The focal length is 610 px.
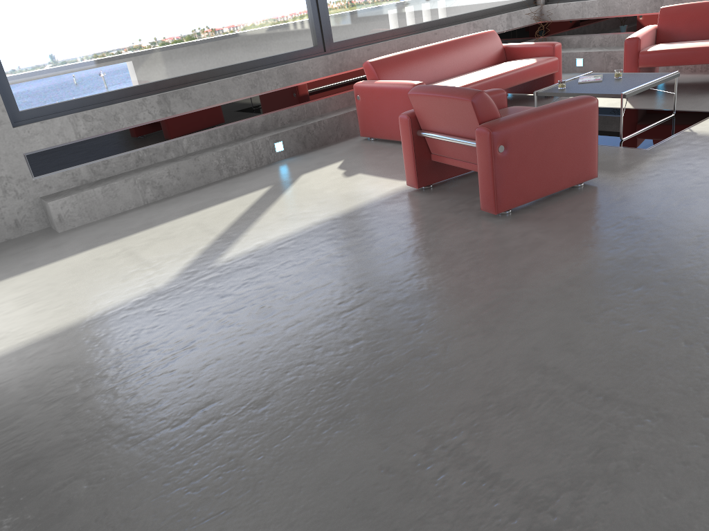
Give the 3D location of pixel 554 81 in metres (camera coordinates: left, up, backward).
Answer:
(-2.53, 2.34, -7.79)

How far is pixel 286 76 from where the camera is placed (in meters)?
7.21

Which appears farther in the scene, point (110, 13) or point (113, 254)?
point (110, 13)

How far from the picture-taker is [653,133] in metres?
5.77

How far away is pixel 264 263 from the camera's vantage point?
4.30 m

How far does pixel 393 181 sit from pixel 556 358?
10.3ft

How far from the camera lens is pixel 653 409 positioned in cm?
237

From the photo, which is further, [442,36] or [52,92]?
[442,36]

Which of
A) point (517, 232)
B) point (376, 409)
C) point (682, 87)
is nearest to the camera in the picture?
point (376, 409)

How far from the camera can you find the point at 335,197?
214 inches

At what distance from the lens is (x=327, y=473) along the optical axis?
2.32 m

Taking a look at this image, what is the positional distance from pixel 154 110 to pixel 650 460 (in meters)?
5.69

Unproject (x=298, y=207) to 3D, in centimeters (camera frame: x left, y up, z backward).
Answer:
(48, 50, -533)

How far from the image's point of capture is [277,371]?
3012mm

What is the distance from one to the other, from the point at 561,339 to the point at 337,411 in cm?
111

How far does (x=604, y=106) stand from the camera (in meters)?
7.01

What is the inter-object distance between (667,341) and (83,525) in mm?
2527

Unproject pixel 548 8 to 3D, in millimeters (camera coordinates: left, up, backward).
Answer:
(-3057, 4048, -9664)

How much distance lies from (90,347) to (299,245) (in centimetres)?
161

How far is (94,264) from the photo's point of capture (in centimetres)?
480

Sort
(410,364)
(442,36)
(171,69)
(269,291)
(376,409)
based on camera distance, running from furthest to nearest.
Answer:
1. (442,36)
2. (171,69)
3. (269,291)
4. (410,364)
5. (376,409)

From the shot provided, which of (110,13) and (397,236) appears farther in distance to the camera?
(110,13)

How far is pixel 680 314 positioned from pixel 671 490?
1178 millimetres
